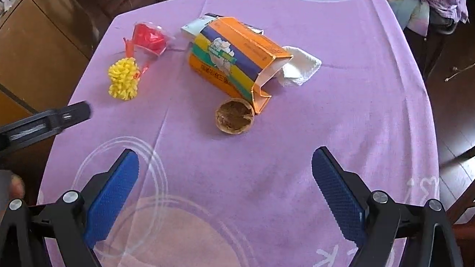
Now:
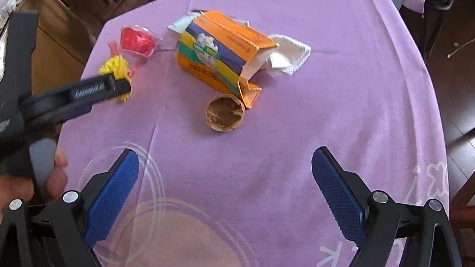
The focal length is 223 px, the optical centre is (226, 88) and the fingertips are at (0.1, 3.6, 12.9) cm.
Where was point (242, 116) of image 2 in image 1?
[251, 121]
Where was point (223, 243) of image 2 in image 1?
[223, 241]
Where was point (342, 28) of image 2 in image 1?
[351, 44]
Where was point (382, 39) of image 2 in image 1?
[387, 58]
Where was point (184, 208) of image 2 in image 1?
[186, 206]
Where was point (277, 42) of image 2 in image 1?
[292, 53]
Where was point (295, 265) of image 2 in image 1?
[292, 266]
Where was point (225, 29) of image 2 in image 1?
[241, 36]
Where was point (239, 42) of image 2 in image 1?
[255, 50]
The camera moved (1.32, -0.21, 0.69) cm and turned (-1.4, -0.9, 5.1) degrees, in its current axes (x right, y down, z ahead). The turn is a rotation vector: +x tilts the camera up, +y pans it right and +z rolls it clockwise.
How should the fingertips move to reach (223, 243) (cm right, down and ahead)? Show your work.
In image 1: (223, 241)
Lens distortion: too large to triangulate
Estimated depth ≈ 13.8 cm
Right of the camera ≈ -0.2 cm
Down from the camera ≈ 11.7 cm
Offset = (right, down, depth) - fingertips = (-0.2, 11.7, 13.8) - (0.1, 3.6, 12.9) = (-0.3, 8.1, 0.9) cm
Would the fingertips close on that exact spot? no
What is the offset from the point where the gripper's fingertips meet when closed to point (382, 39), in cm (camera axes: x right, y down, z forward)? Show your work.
In image 1: (387, 58)
Lens distortion: too large to triangulate
Estimated depth ≈ 16.9 cm
Right of the camera ≈ 14.7 cm
Down from the camera ≈ -4.7 cm
Offset = (right, down, depth) - fingertips = (14.7, -4.7, 16.9) - (0.1, 3.6, 12.9) = (14.6, -8.3, 4.0) cm
Would the fingertips close on that exact spot? no
